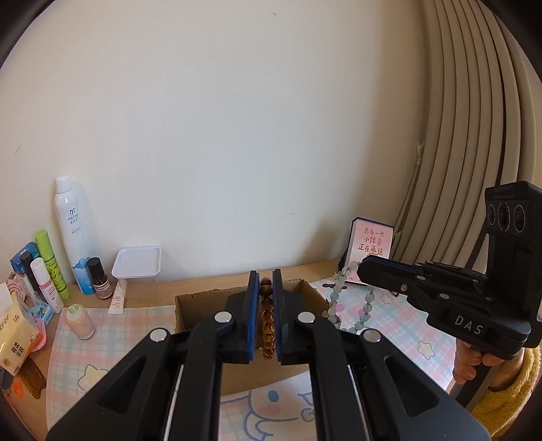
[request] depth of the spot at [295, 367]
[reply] Close to 222mm.
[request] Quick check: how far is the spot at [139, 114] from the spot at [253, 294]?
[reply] Just about 343mm.
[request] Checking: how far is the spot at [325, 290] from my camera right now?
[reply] Its depth is about 430mm.
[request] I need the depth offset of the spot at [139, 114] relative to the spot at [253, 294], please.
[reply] Around 157mm deeper.
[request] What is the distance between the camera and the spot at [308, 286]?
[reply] Close to 270mm.
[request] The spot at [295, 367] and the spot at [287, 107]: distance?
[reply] Approximately 429mm.
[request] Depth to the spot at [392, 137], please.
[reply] That's 481mm.
